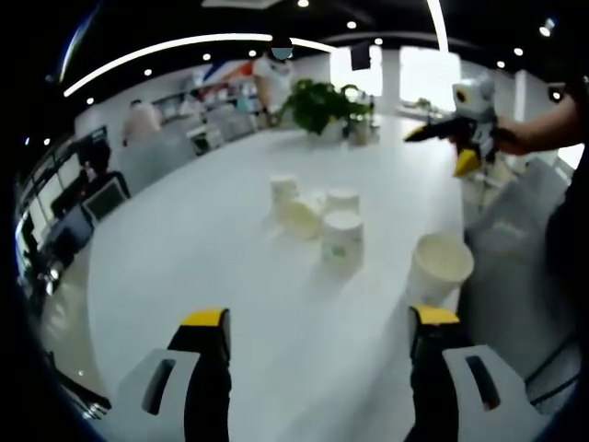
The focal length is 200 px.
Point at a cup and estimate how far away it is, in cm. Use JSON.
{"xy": [342, 238], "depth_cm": 24.7}
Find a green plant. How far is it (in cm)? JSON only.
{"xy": [316, 103], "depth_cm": 63.5}
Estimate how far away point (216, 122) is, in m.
2.011
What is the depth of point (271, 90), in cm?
116.2
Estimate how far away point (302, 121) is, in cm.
74.9
